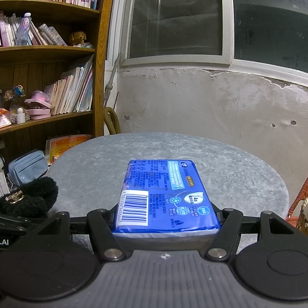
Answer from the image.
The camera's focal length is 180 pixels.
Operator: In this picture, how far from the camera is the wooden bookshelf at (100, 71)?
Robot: 815 mm
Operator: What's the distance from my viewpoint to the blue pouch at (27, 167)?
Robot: 666 mm
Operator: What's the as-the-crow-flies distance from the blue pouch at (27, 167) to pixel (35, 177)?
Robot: 65 mm
